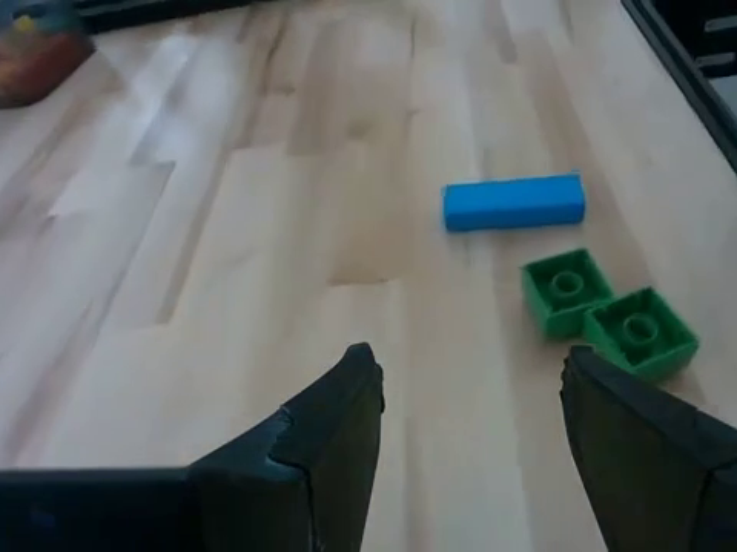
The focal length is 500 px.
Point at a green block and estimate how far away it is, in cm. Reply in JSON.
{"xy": [565, 284], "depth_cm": 22.5}
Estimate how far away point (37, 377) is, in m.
0.261
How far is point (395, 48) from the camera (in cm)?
42.9
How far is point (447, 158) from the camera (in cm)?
32.3
